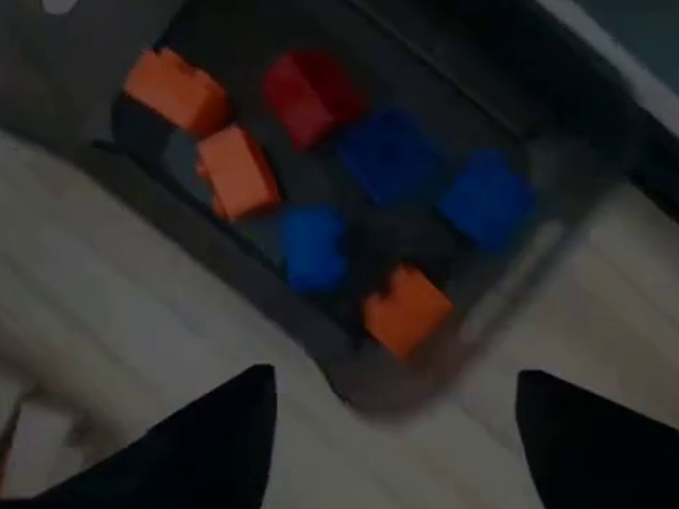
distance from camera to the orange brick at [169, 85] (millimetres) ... 223
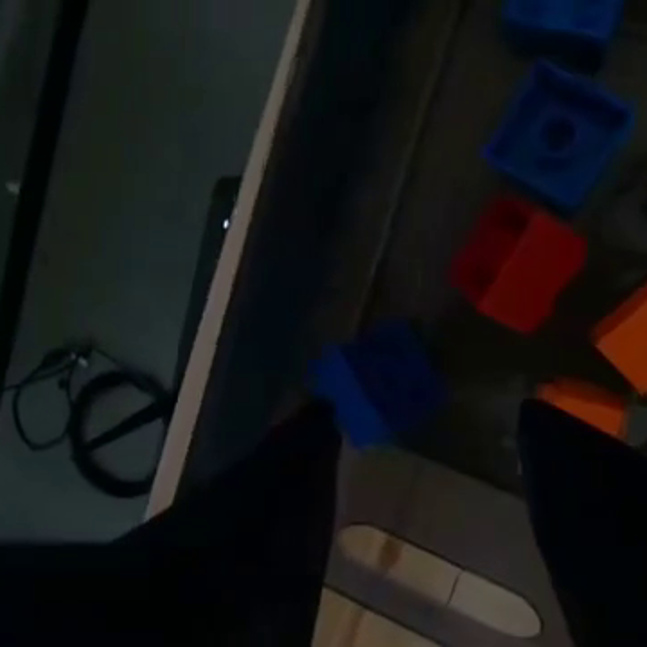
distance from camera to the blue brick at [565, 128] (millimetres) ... 163
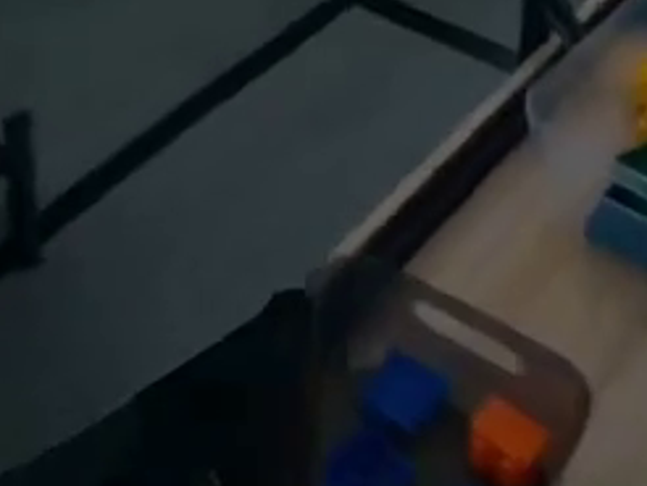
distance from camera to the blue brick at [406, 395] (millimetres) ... 403
